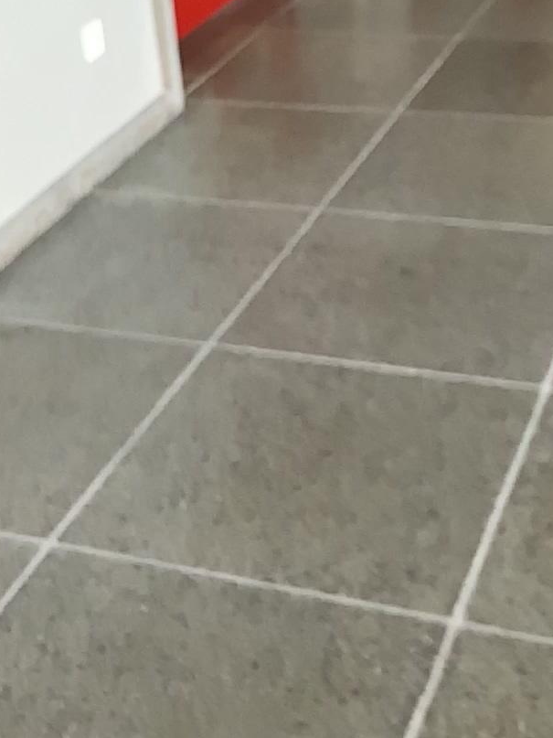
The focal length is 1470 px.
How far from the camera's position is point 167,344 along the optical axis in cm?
307

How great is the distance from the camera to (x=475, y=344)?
2960mm

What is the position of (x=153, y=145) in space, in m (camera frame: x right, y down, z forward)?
(-0.34, -0.62, 4.03)

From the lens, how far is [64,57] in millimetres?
3681

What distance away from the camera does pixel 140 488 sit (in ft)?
8.60

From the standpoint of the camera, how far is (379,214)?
3.52 meters

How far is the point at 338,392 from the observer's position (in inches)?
112

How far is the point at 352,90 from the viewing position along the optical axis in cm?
427

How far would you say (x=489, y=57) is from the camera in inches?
175

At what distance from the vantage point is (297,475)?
2623 millimetres
